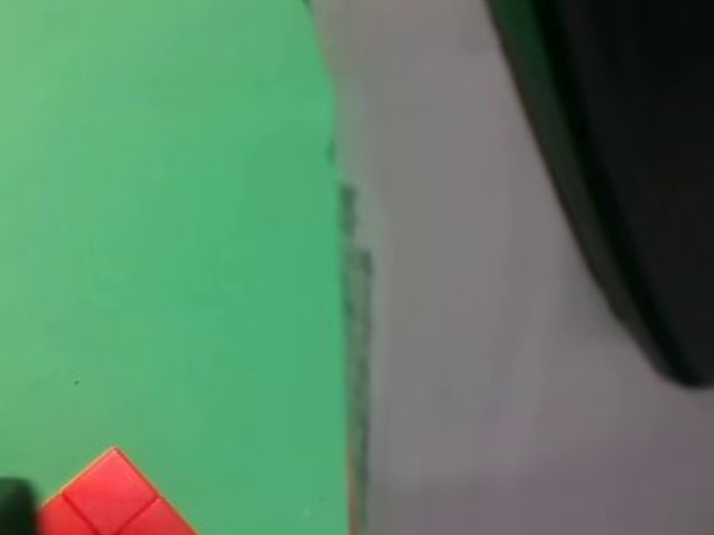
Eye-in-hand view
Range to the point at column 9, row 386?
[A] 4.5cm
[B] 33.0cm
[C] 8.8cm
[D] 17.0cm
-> [B] 33.0cm
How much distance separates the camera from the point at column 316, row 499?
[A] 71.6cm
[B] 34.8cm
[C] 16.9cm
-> [B] 34.8cm
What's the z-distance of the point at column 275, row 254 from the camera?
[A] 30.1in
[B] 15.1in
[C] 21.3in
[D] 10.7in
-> [B] 15.1in
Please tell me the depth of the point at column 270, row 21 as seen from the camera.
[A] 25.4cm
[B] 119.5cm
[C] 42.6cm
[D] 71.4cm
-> [C] 42.6cm
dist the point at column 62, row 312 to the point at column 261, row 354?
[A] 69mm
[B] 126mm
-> [A] 69mm
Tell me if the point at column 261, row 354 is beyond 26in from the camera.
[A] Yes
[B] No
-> [B] No
